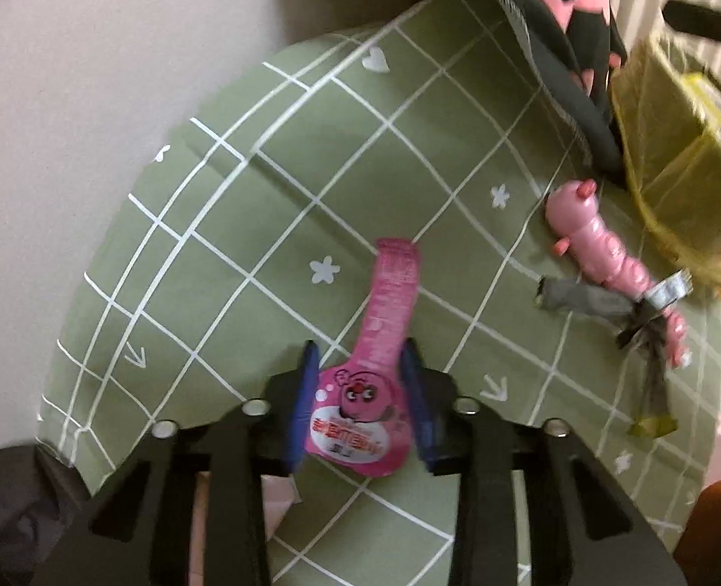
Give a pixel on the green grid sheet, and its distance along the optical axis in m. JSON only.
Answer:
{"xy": [311, 157], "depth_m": 0.116}

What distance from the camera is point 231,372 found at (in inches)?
4.92

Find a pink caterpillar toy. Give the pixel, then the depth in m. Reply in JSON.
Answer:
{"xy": [606, 252], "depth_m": 0.131}

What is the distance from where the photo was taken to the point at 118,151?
3.65 inches

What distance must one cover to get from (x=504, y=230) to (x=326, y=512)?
0.528ft

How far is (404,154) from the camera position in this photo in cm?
12.3

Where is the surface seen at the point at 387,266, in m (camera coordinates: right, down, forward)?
(0.011, -0.011, 0.126)

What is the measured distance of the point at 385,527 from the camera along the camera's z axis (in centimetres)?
10.3

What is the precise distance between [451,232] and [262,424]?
115mm

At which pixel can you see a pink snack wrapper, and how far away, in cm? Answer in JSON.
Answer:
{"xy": [369, 397], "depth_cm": 11.2}

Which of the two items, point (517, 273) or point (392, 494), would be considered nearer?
point (392, 494)

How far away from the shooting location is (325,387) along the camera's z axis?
115 millimetres

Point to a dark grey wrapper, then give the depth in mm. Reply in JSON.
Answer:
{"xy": [591, 302], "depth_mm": 135}

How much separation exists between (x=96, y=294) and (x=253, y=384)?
3.55 inches

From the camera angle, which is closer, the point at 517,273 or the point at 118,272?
the point at 118,272

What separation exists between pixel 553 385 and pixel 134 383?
0.205 meters

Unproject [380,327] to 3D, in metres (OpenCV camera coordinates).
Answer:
(0.008, 0.014, 0.119)

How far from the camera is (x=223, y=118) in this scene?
111 millimetres

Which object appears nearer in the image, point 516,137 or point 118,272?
point 118,272

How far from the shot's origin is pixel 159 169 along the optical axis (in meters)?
0.108

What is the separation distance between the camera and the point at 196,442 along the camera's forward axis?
66 millimetres
